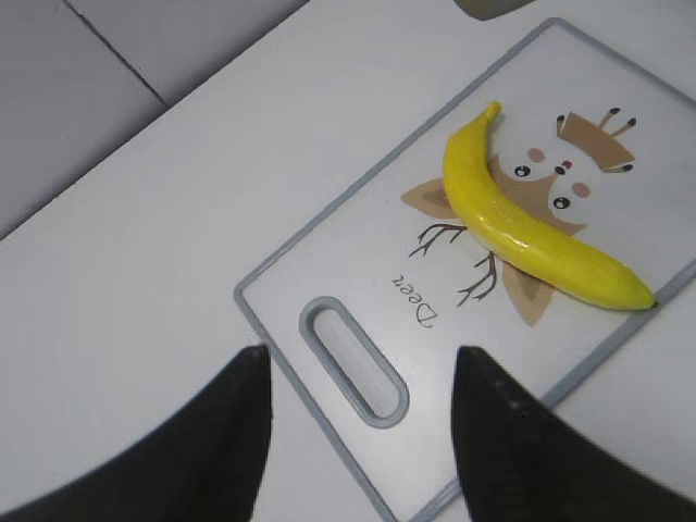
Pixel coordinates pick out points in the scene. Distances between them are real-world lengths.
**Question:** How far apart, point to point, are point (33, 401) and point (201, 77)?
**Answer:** 34.7cm

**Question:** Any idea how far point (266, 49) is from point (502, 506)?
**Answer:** 53.1cm

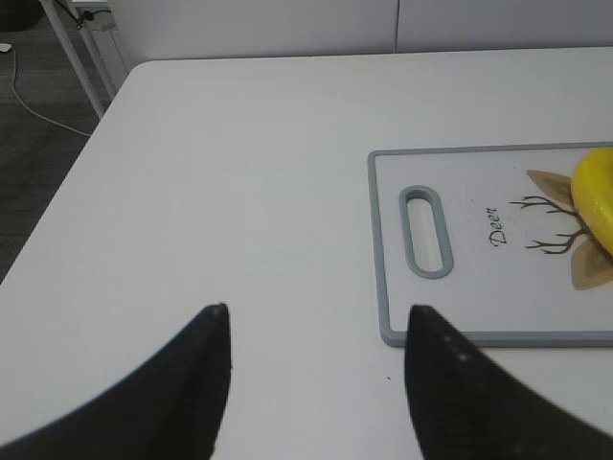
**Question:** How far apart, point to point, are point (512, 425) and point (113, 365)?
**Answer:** 37.6cm

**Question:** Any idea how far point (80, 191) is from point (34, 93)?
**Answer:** 180.0cm

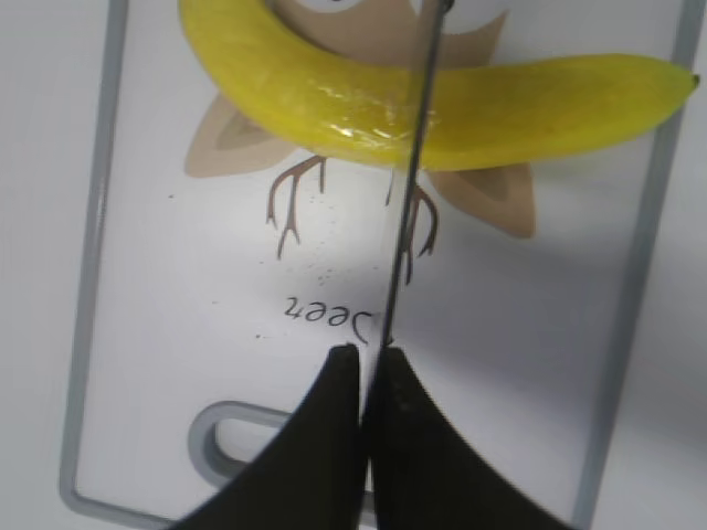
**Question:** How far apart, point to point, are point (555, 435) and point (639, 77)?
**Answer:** 13.9cm

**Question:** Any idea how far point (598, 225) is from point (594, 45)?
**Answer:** 6.7cm

